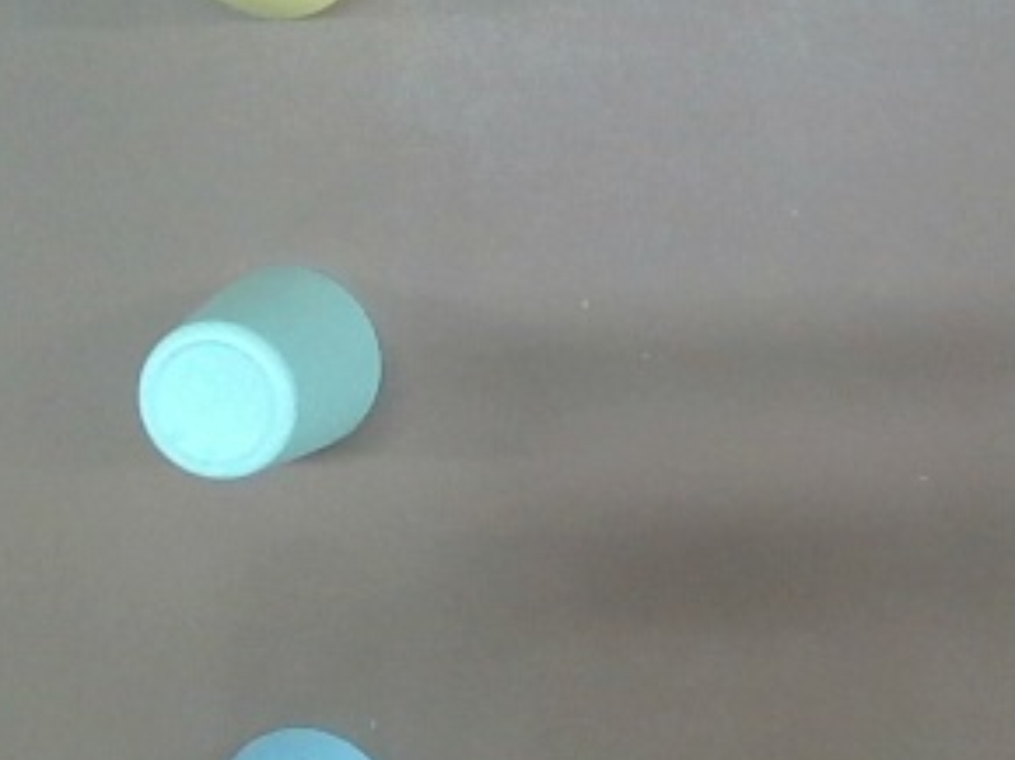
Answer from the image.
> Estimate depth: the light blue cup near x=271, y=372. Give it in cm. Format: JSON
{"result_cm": 46.8}
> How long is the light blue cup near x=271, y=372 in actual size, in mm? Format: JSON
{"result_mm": 96}
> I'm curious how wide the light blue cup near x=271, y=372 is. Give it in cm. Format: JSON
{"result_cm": 6.4}
